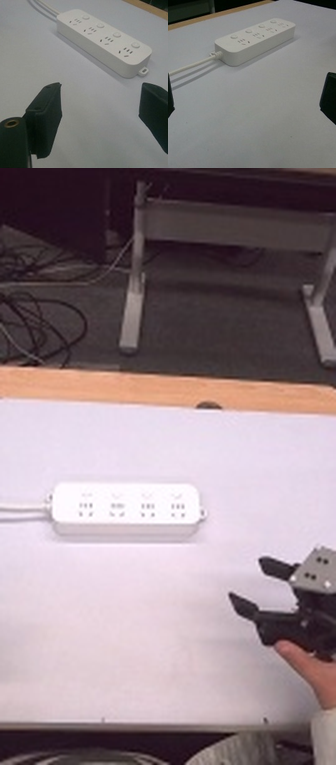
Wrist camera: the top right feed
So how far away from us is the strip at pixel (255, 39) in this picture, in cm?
Approx. 30.8 centimetres.
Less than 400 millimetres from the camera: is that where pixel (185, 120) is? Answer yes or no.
Yes.
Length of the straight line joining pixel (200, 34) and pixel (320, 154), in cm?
Approx. 36.7 centimetres.
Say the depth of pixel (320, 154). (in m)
Approx. 0.172 metres.
